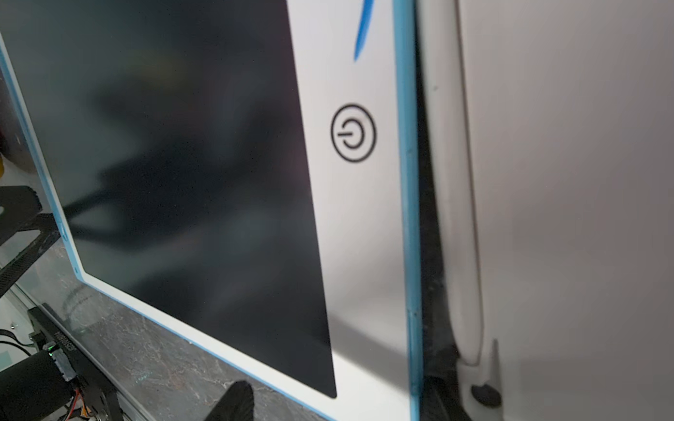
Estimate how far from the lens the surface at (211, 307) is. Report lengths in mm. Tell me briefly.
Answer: The distance between the lens and the surface at (211, 307) is 146 mm.
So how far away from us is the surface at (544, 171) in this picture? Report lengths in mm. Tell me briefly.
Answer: In camera coordinates, the surface at (544, 171) has a depth of 67 mm.
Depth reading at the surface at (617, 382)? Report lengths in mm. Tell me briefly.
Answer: The surface at (617, 382) sits 70 mm from the camera.
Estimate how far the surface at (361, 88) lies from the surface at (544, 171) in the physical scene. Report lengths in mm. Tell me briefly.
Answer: The Euclidean distance from the surface at (544, 171) to the surface at (361, 88) measures 42 mm.
